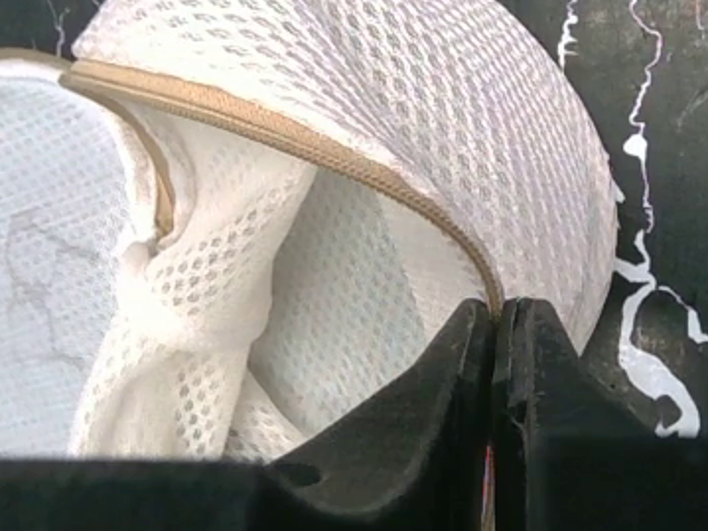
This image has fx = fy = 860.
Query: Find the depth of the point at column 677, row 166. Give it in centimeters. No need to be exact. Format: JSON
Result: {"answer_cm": 24}
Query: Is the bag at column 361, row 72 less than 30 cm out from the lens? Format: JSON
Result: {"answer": true}
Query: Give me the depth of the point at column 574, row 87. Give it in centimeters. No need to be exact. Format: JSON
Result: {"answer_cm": 25}
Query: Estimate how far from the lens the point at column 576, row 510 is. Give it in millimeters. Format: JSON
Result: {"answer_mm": 41}
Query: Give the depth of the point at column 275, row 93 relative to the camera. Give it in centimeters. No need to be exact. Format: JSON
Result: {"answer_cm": 16}
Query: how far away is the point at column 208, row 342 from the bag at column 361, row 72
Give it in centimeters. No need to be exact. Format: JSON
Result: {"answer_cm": 9}
